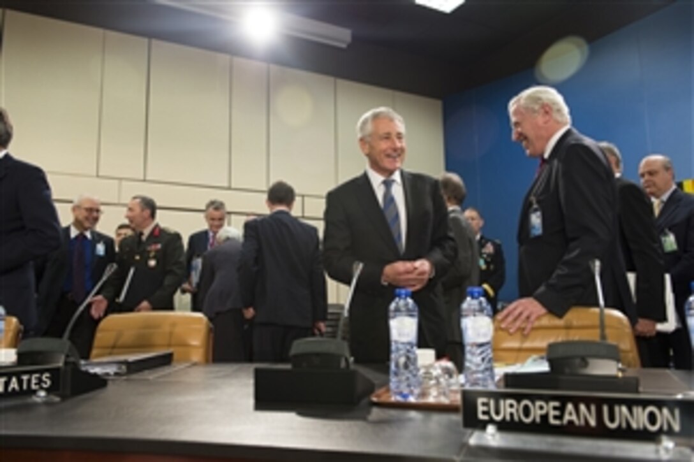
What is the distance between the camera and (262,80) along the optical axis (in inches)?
224

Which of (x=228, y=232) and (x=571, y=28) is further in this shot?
(x=571, y=28)

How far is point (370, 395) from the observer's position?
97 centimetres

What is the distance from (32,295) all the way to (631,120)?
435cm

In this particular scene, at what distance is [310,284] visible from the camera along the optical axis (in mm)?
2979

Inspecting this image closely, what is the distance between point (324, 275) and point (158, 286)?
1.28 m

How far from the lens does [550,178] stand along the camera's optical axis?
177cm

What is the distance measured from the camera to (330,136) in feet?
19.6

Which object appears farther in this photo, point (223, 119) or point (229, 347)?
point (223, 119)

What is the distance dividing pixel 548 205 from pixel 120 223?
4014mm

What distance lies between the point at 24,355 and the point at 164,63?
15.2 ft

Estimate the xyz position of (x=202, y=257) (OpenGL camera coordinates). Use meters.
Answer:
(-0.93, -0.17, -3.64)

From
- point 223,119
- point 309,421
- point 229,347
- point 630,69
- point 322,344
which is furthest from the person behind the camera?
point 223,119

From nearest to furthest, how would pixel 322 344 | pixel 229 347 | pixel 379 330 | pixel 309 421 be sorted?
1. pixel 309 421
2. pixel 322 344
3. pixel 379 330
4. pixel 229 347

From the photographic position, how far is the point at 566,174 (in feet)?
5.54

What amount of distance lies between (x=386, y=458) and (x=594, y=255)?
3.95 feet

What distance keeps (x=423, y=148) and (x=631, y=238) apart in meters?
4.34

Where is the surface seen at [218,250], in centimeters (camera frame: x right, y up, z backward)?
(-78, -12, -344)

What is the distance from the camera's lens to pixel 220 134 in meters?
5.40

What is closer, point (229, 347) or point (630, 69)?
point (229, 347)

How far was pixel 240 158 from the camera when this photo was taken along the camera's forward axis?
17.9 feet

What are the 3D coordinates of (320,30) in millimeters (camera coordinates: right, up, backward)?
(-252, 1911, -5371)

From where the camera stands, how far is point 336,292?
5.70 metres
